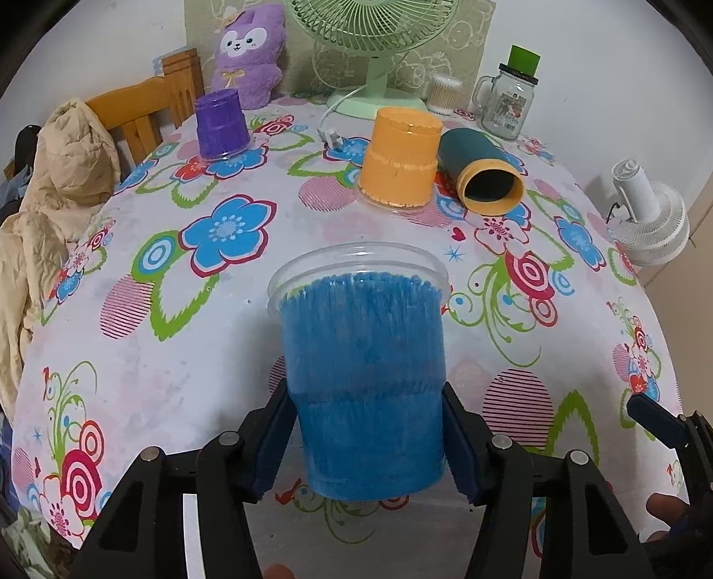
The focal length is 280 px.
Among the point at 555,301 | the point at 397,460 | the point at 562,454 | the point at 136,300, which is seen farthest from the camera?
the point at 555,301

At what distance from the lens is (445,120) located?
41.5 centimetres

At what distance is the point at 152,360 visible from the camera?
0.476ft

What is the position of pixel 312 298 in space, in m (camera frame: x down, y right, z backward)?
(0.003, -0.014, -0.089)

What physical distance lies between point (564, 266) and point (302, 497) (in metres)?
0.29

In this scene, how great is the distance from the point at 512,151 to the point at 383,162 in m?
0.32

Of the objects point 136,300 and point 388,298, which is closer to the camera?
point 388,298

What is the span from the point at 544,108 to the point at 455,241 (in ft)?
1.87

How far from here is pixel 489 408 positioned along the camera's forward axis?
0.472 ft

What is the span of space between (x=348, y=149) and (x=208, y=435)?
1.038 ft

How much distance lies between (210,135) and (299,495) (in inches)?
13.61

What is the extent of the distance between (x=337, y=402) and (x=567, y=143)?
31.70 inches

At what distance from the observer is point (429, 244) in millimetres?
218

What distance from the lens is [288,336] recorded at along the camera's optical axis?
0.10m

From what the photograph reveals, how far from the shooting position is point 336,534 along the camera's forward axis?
10.0 cm

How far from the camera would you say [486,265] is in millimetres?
211

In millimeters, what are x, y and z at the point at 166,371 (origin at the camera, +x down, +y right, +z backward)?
(49, -120, -142)

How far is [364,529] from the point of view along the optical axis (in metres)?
0.10

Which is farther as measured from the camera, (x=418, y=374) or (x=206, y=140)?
(x=206, y=140)

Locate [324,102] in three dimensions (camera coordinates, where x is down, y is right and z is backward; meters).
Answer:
(-0.337, -0.059, -0.425)

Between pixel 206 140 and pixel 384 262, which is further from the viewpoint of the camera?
pixel 206 140

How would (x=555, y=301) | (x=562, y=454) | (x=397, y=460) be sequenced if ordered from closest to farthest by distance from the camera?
(x=397, y=460) → (x=562, y=454) → (x=555, y=301)

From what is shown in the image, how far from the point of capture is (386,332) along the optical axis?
0.09 meters
